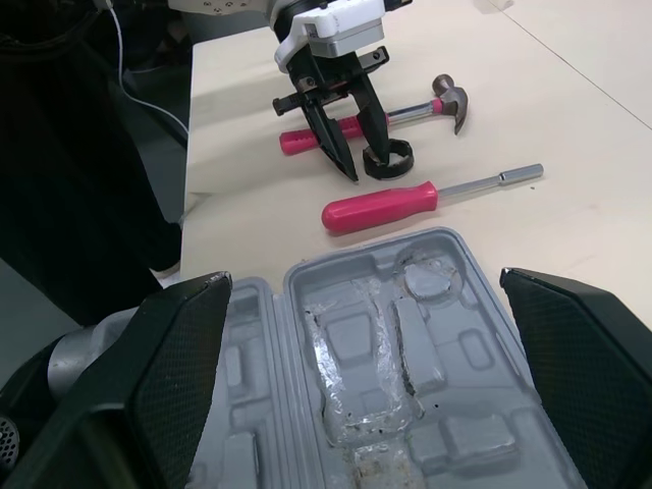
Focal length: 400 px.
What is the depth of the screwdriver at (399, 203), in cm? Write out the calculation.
Physical size ~ 18.0 cm
Endpoints: (322, 221), (543, 170)
Size in the image = sqrt((543 - 322)**2 + (221 - 170)**2) = 227 px
Depth = focal length * physical size / size in the image = 400 * 18.0 / 227 = 31.7 cm
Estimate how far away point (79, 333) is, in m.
0.341
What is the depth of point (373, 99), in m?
0.325
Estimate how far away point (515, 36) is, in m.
0.475
